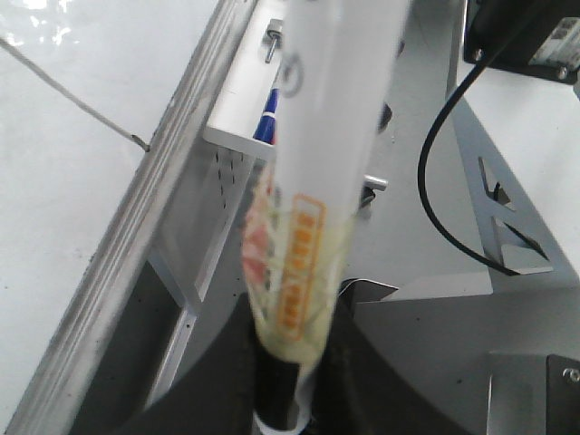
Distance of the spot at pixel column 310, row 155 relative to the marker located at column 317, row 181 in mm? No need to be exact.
4
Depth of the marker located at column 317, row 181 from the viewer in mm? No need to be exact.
64
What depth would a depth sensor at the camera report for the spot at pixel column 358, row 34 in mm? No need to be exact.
54
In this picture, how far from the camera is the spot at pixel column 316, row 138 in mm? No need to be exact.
61
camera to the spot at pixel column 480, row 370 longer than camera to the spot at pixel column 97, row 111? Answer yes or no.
Yes
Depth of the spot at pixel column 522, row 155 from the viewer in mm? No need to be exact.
358
